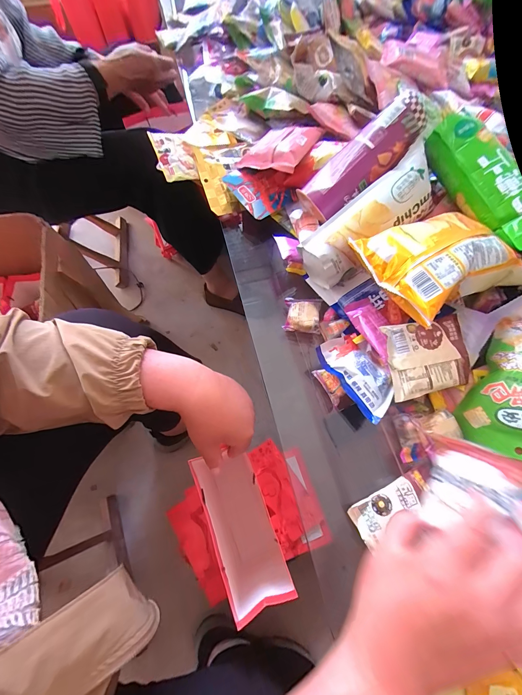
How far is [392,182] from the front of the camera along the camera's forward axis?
0.366 m

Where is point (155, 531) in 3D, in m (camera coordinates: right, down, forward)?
(-0.267, 0.466, 0.723)

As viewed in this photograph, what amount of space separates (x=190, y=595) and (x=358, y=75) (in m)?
1.102

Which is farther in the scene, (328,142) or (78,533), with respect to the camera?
(78,533)

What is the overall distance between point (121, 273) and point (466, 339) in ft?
3.369

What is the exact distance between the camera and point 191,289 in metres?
1.017

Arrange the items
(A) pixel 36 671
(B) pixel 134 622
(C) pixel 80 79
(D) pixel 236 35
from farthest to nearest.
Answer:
(D) pixel 236 35 → (C) pixel 80 79 → (B) pixel 134 622 → (A) pixel 36 671

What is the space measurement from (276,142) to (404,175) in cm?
21.1

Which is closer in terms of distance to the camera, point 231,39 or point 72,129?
point 72,129

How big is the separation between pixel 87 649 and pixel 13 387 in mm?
223

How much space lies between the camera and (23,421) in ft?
0.960

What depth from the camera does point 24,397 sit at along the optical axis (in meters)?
0.274

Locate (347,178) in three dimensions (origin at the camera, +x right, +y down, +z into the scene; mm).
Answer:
(116, -227, 384)

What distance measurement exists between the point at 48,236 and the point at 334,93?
60.6 centimetres

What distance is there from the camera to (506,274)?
1.109ft

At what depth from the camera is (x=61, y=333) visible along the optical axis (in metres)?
0.295

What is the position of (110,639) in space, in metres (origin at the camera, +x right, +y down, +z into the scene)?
(-0.122, 0.238, 0.233)

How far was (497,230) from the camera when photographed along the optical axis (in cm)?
34.7

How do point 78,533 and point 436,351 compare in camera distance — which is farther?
point 78,533

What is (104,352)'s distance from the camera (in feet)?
0.961

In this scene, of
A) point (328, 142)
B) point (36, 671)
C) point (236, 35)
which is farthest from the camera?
point (236, 35)

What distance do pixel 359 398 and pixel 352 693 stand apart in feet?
0.782

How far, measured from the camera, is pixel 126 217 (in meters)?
1.128
